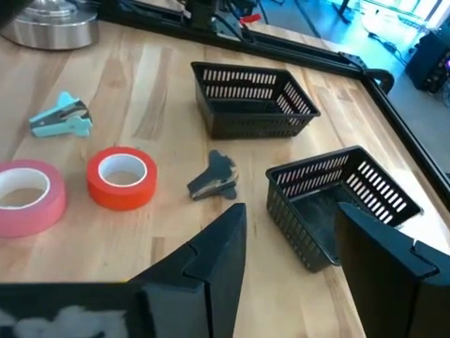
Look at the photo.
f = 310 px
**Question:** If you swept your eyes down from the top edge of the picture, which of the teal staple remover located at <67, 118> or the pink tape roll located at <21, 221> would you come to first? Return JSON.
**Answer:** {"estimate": "the teal staple remover"}

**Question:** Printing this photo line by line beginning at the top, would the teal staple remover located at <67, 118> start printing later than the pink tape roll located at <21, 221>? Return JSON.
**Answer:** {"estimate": "no"}

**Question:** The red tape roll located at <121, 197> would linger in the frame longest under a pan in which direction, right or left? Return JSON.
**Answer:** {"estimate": "left"}

